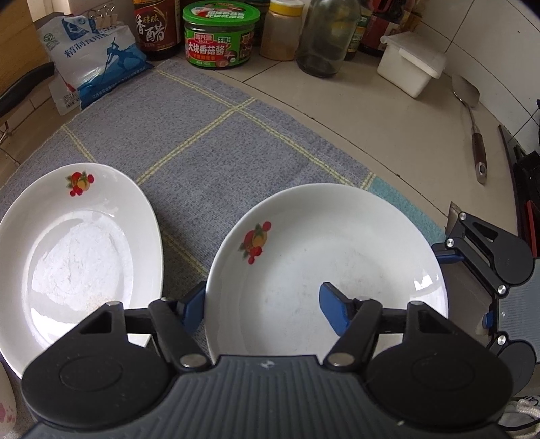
Comparing the surface at (450, 106) with the surface at (316, 58), the nearer to the camera is the surface at (316, 58).
The distance of the surface at (74, 282) from the surface at (316, 58) is about 37 cm.
The range from the camera to the surface at (94, 215) is 17 cm.
Looking through the camera, the surface at (74, 282) is about 15 cm away.
Relative to the camera, the surface at (425, 151) sits at a depth of 28 cm.
Relative to the camera, the surface at (382, 192) sits at a depth of 23 cm.
Judging by eye, the surface at (73, 231) is 16 cm from the camera.
